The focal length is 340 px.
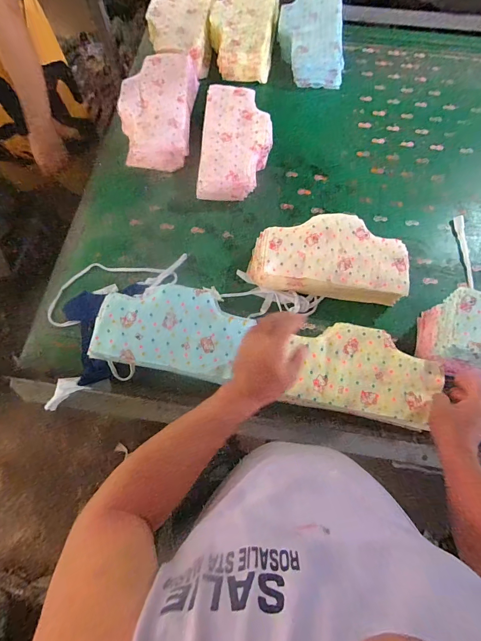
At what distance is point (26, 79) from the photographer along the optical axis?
2.733 ft

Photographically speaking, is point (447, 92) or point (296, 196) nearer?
point (296, 196)

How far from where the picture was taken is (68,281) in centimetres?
78.0

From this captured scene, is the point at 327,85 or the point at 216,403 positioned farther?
the point at 327,85

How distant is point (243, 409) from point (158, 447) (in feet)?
0.434

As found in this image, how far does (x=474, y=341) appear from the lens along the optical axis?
0.612 meters

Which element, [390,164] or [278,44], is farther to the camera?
[278,44]

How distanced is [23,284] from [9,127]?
0.895 metres

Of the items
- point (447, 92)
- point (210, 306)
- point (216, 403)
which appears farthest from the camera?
point (447, 92)

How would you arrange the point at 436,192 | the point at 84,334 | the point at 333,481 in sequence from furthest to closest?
the point at 436,192, the point at 84,334, the point at 333,481

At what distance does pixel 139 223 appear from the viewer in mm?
832

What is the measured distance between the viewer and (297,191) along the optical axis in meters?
0.876

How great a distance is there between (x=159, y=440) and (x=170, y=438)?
0.015 meters

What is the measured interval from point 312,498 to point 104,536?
0.758 feet

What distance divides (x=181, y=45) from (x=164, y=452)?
1106mm

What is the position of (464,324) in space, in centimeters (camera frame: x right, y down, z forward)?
(41.3, 0.7, 62.4)

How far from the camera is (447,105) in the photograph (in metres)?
0.961

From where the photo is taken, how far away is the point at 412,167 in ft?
2.888

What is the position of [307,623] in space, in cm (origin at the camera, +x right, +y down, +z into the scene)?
(4.7, 21.0, 23.5)

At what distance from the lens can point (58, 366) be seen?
73.3 cm

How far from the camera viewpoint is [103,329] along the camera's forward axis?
0.650 m

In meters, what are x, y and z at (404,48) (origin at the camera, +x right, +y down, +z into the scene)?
(0.513, -0.854, 1.062)

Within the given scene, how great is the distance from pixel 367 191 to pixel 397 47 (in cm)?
60.6
